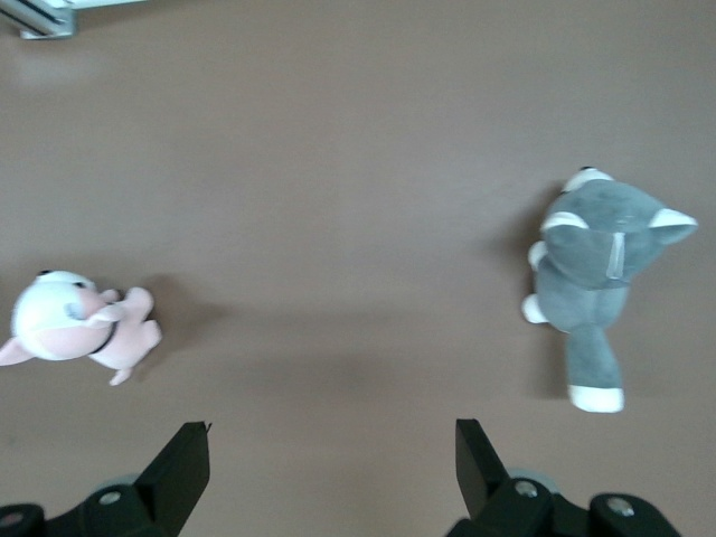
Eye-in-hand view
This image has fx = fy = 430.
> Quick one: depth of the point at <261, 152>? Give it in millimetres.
629 mm
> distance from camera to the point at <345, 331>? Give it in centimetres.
62.7 cm
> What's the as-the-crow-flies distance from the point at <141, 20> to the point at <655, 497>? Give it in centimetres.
99.7 cm
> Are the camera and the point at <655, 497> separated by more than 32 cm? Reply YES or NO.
YES
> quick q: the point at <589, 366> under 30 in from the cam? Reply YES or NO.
YES
